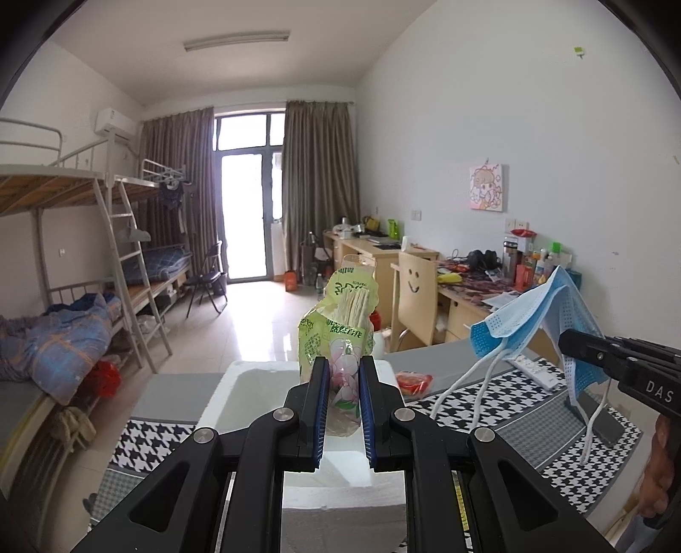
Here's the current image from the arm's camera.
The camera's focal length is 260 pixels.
depth of the mask at (541, 315)
No need to be exact.
0.12 m

When you look at this picture and think about how far things are from the camera, which would you say is nearer, the white foam box at (250, 390) or the surface at (120, 302)?
the white foam box at (250, 390)

Depth estimate for the green plastic packet at (341, 328), please. No need to be exact.
0.12 m

Is the surface at (410, 326) out past 2 m from the camera?
no

